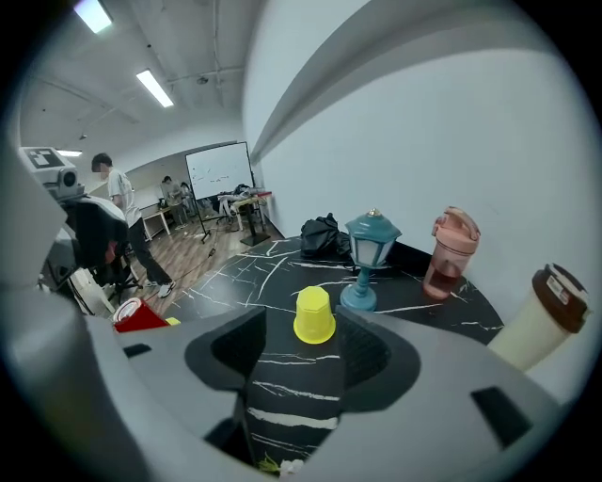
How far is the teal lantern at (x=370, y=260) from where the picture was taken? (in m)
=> 0.193 meters.
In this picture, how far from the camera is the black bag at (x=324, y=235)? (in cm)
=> 42.9 centimeters.
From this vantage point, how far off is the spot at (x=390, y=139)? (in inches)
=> 14.9 inches.
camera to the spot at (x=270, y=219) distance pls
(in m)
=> 2.987 meters.
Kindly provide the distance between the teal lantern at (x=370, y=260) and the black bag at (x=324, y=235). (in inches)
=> 9.5 inches.
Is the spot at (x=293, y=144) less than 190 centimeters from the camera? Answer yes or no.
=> Yes.
